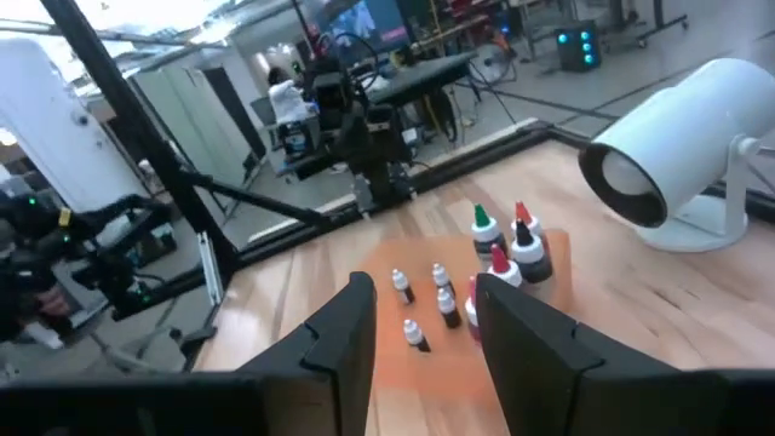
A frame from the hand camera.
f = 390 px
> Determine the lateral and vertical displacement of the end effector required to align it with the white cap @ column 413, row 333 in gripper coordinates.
1.5 cm to the right; 19.7 cm down.
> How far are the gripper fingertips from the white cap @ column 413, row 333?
Approximately 31.4 cm.
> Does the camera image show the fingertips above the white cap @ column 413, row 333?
Yes.
